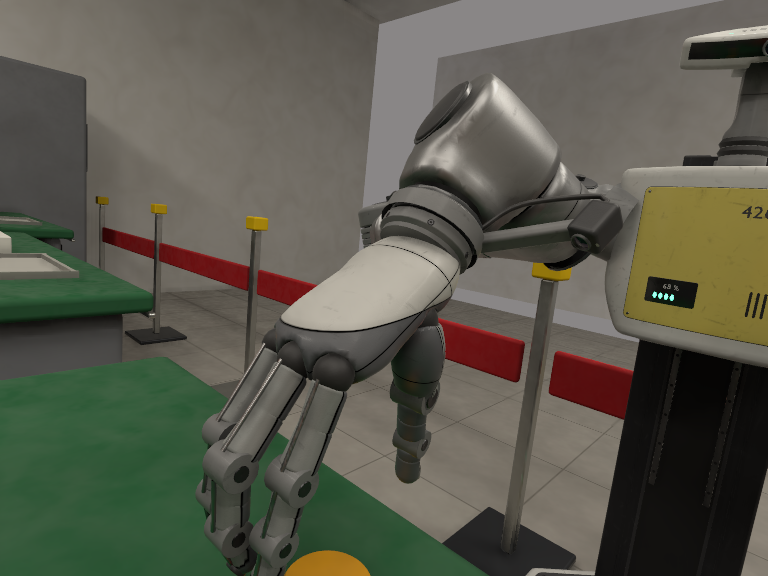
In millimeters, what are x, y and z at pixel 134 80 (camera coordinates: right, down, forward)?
(-2531, -2105, 4575)

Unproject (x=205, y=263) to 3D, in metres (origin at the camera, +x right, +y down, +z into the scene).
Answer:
(-1.131, -0.155, 2.857)

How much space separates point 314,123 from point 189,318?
3415 millimetres

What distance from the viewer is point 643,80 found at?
5.898 m

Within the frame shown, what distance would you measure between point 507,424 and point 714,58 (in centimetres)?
222.3

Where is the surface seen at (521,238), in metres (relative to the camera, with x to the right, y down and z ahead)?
(0.079, -0.029, 0.260)

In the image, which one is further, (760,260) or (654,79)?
(654,79)

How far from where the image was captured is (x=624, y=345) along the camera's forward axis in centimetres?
482.2

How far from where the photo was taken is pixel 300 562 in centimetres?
27.2

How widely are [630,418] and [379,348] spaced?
910 mm

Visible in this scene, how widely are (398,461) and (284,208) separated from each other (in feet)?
20.098

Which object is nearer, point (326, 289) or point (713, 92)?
point (326, 289)

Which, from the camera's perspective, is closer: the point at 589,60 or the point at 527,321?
the point at 527,321

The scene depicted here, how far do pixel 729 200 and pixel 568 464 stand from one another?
186.4 centimetres

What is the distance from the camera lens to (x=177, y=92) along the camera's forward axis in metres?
4.891

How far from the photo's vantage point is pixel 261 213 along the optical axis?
5.895 metres

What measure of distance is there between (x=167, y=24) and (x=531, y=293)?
5877mm

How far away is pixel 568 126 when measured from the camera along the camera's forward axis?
657.3 centimetres

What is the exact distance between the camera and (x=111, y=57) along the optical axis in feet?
14.431

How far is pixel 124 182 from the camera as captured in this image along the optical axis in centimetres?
467.1

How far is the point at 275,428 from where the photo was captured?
0.653ft

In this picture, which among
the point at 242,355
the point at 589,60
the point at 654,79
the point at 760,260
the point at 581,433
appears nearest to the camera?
the point at 760,260

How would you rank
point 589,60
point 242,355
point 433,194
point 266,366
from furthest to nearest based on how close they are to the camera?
1. point 589,60
2. point 242,355
3. point 433,194
4. point 266,366
